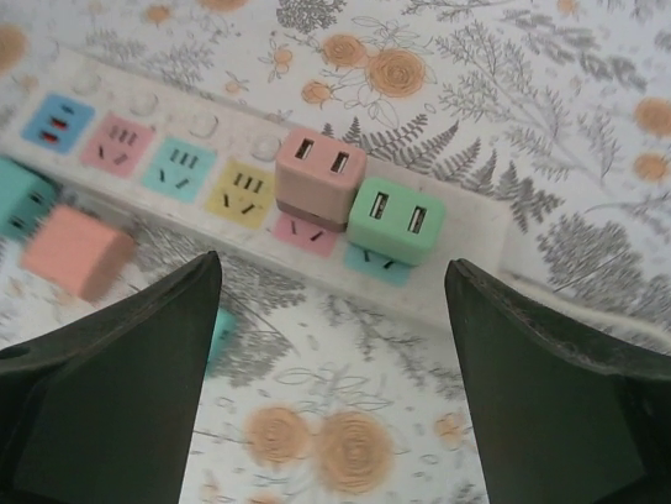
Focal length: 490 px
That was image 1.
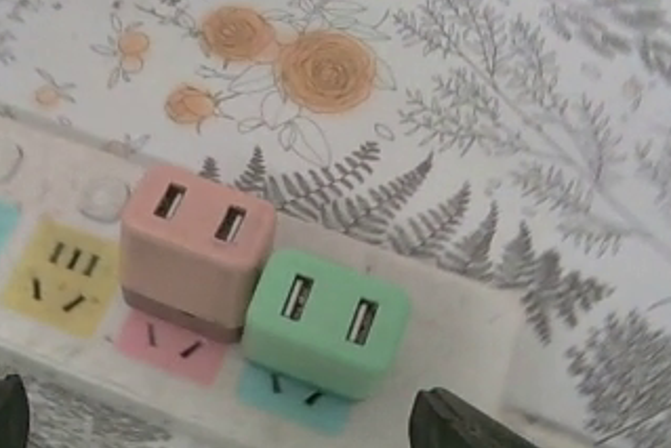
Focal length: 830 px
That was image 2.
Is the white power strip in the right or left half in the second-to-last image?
right
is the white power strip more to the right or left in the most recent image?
right
